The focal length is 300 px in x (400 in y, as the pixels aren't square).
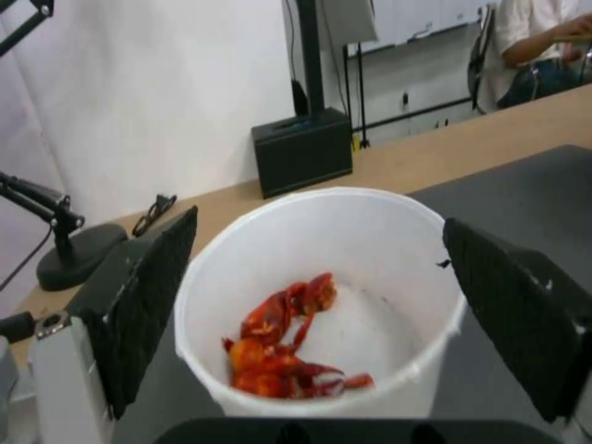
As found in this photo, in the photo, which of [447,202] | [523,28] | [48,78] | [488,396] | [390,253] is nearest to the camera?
[488,396]

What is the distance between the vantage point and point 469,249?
104 mm

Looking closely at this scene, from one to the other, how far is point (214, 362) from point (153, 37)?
1.868 ft

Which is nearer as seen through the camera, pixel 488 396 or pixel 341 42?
pixel 488 396

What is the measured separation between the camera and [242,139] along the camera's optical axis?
711 millimetres

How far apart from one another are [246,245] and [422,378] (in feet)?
0.68

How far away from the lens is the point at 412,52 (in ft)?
9.56

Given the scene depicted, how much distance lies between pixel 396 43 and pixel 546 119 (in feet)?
7.59

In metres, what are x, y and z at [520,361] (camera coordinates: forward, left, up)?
(0.084, -0.064, -0.030)

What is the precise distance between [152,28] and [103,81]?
5.21 inches

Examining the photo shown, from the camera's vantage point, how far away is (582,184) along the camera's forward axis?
46.0 centimetres

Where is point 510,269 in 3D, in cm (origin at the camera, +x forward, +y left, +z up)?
(8.6, -6.2, -1.0)

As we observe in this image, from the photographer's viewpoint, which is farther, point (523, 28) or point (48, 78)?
point (523, 28)

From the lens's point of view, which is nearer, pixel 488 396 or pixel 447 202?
pixel 488 396

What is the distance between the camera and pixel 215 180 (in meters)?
0.72

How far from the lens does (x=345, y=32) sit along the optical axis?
1.75 m

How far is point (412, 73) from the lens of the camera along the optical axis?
2975 mm

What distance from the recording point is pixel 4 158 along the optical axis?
575 millimetres

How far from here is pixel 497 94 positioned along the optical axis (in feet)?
6.36

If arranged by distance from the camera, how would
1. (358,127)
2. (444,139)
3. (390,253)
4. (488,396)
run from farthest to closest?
(358,127) → (444,139) → (390,253) → (488,396)

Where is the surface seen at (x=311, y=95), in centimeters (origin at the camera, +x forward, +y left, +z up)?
(84.6, -4.4, 27.1)

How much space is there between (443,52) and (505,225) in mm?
3104

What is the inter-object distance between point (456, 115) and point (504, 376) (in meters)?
3.42
